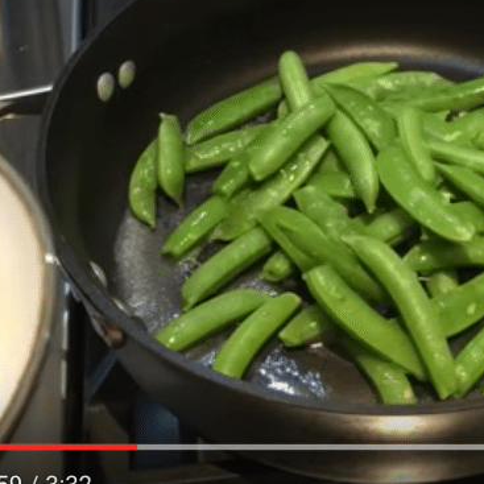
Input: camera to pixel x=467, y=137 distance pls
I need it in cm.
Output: 77.2 centimeters
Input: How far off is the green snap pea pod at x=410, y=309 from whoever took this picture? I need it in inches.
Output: 26.6 inches
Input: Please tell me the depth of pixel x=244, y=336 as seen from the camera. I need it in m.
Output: 0.696 meters
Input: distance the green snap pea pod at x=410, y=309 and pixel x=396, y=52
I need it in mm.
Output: 226 millimeters
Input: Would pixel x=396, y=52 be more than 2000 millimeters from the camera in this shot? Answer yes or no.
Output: No
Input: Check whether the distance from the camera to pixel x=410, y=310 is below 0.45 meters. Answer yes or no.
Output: No
